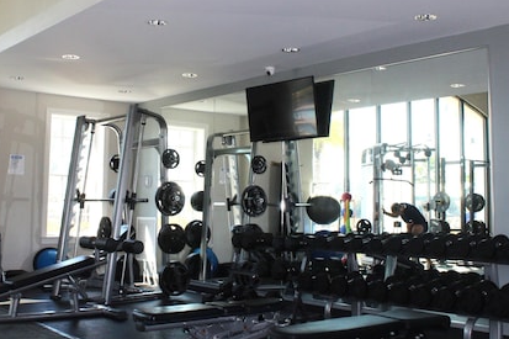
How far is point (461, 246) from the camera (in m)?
4.043
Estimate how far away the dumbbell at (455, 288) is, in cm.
395.5
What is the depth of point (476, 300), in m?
3.809
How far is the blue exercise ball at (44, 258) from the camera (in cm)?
714.8
